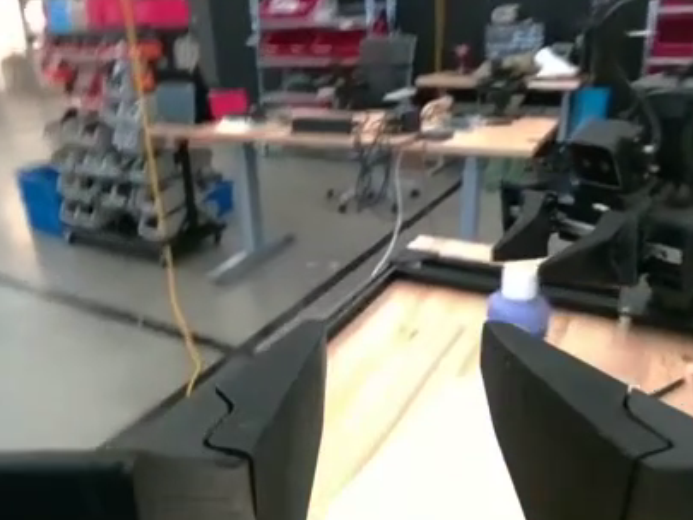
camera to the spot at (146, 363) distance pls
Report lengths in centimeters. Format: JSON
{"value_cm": 221}
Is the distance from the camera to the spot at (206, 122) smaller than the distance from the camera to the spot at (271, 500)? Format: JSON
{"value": false}
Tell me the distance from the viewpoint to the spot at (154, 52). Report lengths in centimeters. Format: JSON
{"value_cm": 274}
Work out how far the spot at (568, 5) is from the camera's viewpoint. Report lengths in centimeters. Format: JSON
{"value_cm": 407}
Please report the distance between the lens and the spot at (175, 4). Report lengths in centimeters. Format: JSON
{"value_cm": 274}
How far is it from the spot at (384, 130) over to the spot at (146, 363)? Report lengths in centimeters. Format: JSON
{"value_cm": 133}
